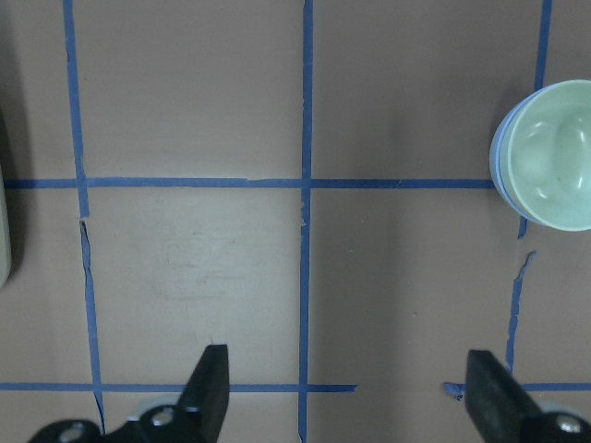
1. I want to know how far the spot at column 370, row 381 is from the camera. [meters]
0.500
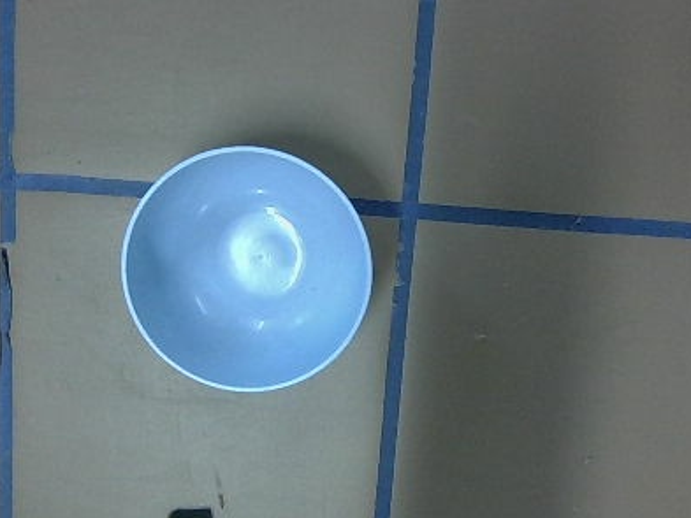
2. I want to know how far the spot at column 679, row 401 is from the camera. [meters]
0.493
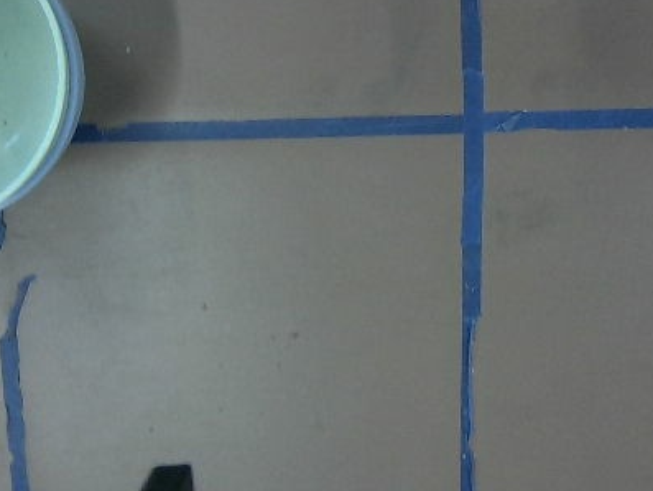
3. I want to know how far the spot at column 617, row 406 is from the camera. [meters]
0.405
